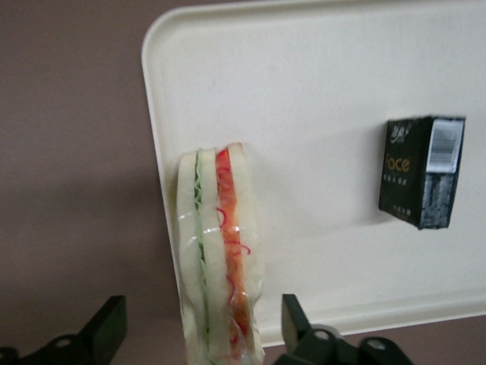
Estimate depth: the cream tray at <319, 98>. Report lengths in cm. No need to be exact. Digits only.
23
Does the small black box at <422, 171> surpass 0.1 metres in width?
no
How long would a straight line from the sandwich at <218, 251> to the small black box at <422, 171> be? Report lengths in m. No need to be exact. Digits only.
0.14
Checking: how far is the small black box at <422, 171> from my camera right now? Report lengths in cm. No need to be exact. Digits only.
19
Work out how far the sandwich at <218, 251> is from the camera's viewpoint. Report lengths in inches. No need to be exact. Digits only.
7
